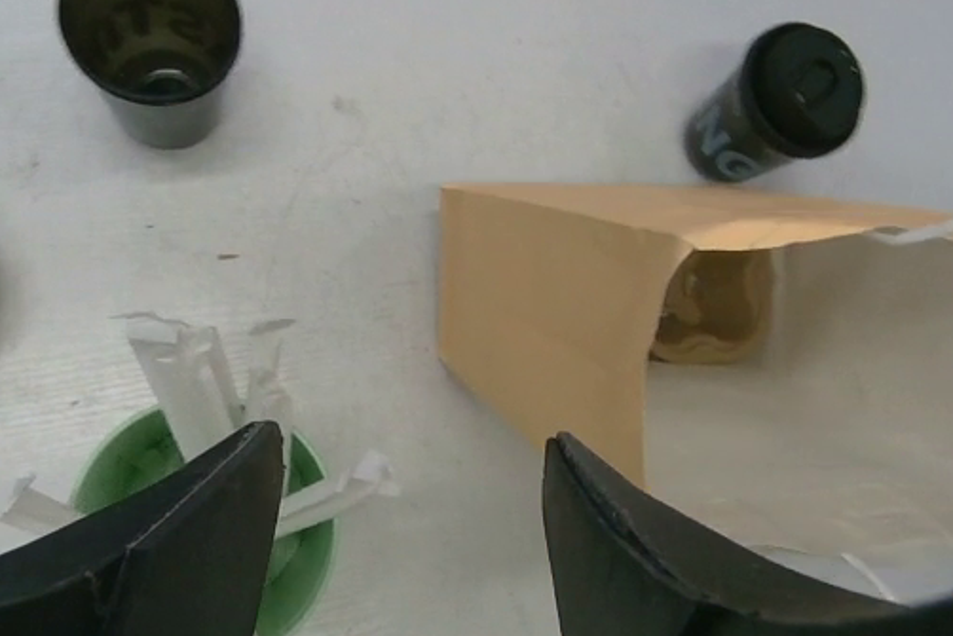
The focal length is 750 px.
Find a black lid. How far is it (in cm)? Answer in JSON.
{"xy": [807, 84], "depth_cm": 46.5}
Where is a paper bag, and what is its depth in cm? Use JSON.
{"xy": [566, 262], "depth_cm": 29.9}
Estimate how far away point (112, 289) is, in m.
0.442
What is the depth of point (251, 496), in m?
0.127
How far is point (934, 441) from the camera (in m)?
0.362
